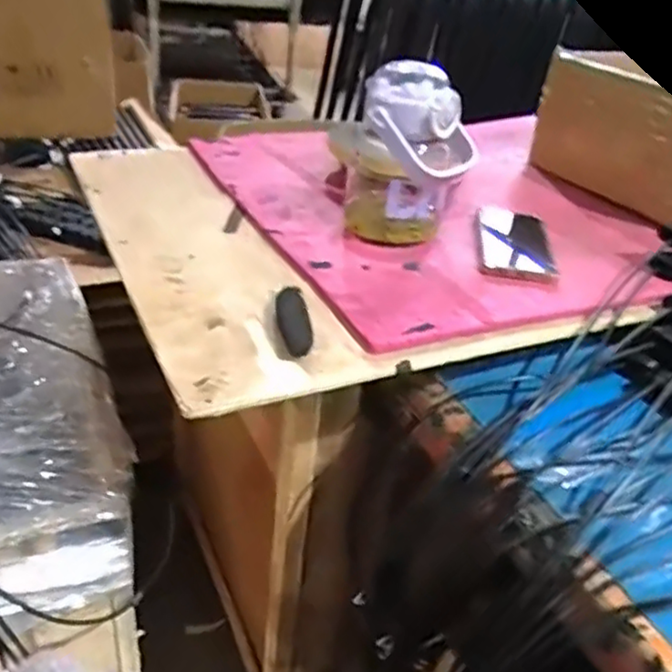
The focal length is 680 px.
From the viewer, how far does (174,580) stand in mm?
1554

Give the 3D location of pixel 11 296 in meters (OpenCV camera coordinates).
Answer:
(-0.430, -0.052, 0.902)

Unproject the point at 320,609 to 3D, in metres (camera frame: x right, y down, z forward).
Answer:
(-0.020, 0.347, 0.862)

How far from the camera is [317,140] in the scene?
0.945 metres

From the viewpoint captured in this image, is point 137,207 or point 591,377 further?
point 137,207

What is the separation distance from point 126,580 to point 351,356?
0.313m

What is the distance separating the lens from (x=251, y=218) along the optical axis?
76.4 cm

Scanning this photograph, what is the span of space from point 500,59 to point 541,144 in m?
1.540

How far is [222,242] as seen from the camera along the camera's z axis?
72.3 centimetres

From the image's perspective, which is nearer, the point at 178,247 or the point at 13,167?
the point at 178,247

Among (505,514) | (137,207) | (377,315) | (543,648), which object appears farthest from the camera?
(137,207)

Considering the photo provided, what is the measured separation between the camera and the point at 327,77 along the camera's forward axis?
2.626 metres

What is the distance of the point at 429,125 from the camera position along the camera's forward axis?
0.659m

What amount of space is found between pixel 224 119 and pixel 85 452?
1.465 meters

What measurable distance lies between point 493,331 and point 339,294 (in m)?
0.143

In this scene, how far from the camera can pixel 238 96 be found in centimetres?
235.4

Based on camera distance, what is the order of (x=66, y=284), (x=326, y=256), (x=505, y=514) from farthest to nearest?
(x=66, y=284), (x=326, y=256), (x=505, y=514)

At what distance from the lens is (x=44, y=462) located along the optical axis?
2.160 ft

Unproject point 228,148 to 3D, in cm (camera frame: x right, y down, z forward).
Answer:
(-14.6, -25.6, 92.8)

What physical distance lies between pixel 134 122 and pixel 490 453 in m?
1.482

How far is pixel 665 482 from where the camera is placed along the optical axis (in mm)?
527

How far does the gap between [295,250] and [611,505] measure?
380 millimetres

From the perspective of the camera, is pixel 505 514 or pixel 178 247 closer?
pixel 505 514
